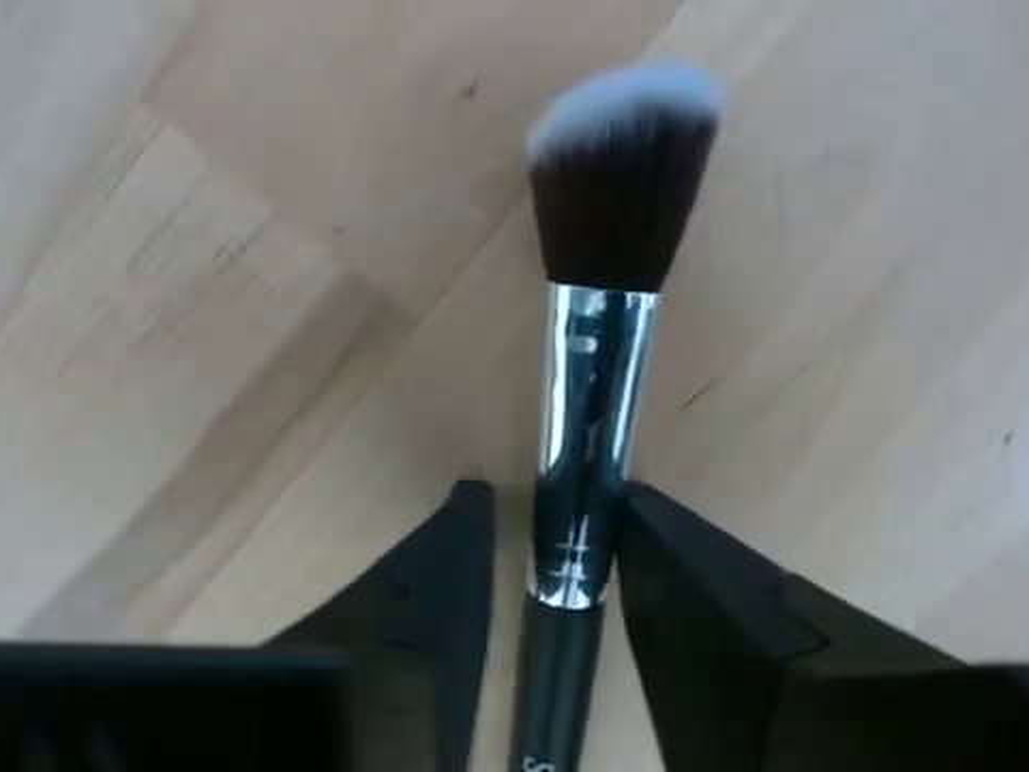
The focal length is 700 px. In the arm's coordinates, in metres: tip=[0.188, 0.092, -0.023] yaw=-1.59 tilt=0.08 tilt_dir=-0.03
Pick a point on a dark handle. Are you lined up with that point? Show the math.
Dark handle: at (558, 676)
Going straight down, the gripper lands at: (539, 514)
Offset right in the image ≈ 0.002 m
Offset up in the image ≈ -0.017 m
Image right, in the arm's axes = (cos(yaw), sin(yaw)) = (cos(-1.59), sin(-1.59)) = (-0.019, -1.000)
Image up, in the arm's axes = (-sin(yaw), cos(yaw)) = (1.000, -0.019)
Move = offset right × image right + offset up × image up = 0.002 × (-0.019, -1.000) + (-0.017) × (1.000, -0.019) = (-0.017, -0.002) m
Goal = tip + move = (0.188, 0.092) + (-0.017, -0.002) = (0.171, 0.090) m
Distance to move = √((-0.017)² + (-0.002)²) = 0.017 m
Lined up (within 0.02 m)? 0.017 < 0.02, so yes
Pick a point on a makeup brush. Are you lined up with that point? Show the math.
Makeup brush: at (594, 367)
Going straight down, the gripper lands at: (539, 514)
Offset right in the image ≈ 0.004 m
Offset up in the image ≈ 0.028 m
Image right, in the arm's axes = (cos(yaw), sin(yaw)) = (cos(-1.59), sin(-1.59)) = (-0.019, -1.000)
Image up, in the arm's axes = (-sin(yaw), cos(yaw)) = (1.000, -0.019)
Move = offset right × image right + offset up × image up = 0.004 × (-0.019, -1.000) + 0.028 × (1.000, -0.019) = (0.028, -0.005) m
Goal = tip + move = (0.188, 0.092) + (0.028, -0.005) = (0.216, 0.087) m
Distance to move = √(0.028² + (-0.005)²) = 0.028 m
Lined up (within 0.02 m)? 0.028 ≥ 0.02, so no
